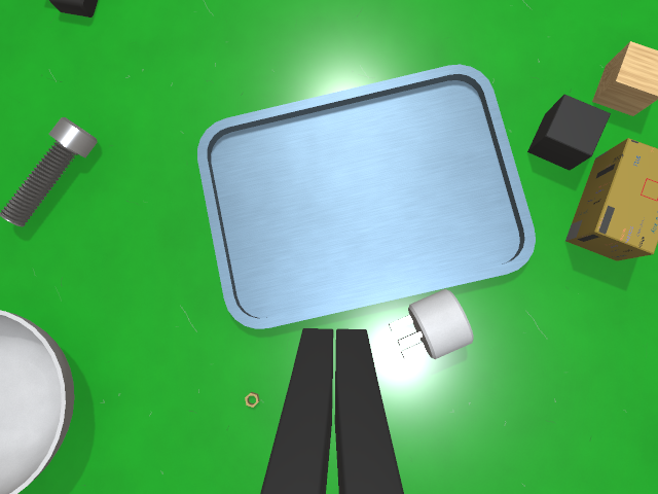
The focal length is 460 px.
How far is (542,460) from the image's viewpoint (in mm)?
340

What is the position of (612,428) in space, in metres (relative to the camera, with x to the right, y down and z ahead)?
(0.210, 0.134, 0.340)

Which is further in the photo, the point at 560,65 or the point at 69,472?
the point at 560,65

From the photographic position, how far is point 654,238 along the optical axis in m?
0.31

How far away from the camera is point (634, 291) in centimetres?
35.2

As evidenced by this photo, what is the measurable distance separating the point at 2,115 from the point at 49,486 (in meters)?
0.31

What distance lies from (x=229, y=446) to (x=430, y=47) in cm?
36.1

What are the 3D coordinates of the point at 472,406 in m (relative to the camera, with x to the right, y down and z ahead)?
(0.109, 0.120, 0.348)

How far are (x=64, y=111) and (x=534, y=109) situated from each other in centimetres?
39.7

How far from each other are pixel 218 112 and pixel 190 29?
0.268 feet

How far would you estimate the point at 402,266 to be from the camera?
361 millimetres

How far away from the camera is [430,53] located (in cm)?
38.7

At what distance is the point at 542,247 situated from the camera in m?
0.36

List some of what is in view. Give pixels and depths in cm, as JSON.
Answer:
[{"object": "bolt", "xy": [48, 170], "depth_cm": 36.8}, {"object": "block", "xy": [569, 133], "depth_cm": 33.5}, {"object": "box", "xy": [619, 204], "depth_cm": 31.7}, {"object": "cube", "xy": [629, 80], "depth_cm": 34.0}, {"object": "tray", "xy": [363, 197], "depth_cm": 37.0}, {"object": "plug", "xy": [435, 325], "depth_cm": 31.8}]

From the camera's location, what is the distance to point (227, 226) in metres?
0.37

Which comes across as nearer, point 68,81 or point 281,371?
point 281,371

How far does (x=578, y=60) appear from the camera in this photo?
37.9 centimetres
